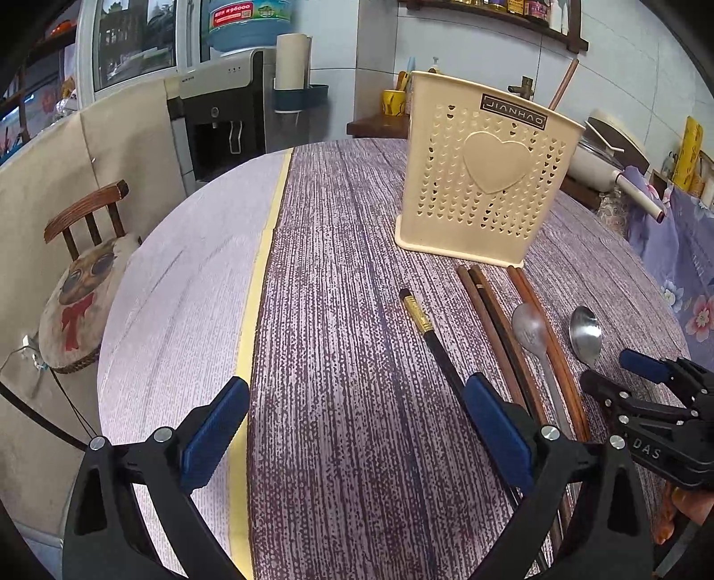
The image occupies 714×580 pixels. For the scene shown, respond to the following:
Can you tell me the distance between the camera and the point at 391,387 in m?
0.15

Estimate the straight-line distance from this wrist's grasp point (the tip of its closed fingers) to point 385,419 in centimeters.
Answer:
3.4

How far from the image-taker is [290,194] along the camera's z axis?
310 millimetres

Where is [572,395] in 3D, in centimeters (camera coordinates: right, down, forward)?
(15.1, 6.7, 14.0)

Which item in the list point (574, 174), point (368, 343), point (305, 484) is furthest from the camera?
point (574, 174)

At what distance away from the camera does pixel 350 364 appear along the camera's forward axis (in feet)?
0.53

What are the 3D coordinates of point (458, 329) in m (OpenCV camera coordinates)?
(0.070, 0.021, 0.181)

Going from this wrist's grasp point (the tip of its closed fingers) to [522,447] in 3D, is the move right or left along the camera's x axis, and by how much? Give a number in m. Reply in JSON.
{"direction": "right", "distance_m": 0.049}

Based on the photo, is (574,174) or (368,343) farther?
(574,174)

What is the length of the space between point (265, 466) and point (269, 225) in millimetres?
220

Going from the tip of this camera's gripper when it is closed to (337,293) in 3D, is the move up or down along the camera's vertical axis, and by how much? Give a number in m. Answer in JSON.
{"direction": "up", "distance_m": 0.039}

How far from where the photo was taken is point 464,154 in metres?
0.17

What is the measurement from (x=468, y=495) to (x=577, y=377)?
0.416ft

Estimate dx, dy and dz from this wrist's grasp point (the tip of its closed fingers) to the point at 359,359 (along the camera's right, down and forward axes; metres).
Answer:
(0.001, 0.001, 0.032)

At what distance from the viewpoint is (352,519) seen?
0.10 meters

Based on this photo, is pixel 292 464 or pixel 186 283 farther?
pixel 186 283

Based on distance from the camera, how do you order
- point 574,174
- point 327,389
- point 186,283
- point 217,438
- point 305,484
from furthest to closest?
point 574,174 → point 186,283 → point 327,389 → point 305,484 → point 217,438

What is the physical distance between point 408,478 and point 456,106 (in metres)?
0.23

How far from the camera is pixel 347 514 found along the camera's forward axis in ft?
0.33

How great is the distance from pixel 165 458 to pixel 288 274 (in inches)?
6.74

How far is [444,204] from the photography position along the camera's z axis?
8.12 inches

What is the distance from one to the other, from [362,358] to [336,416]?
4.0 centimetres

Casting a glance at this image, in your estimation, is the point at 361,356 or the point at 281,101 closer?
the point at 361,356

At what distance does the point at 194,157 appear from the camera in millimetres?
695

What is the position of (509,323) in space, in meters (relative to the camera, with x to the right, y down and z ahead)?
(0.117, 0.018, 0.187)

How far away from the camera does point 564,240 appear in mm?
288

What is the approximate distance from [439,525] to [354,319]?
13.9 cm
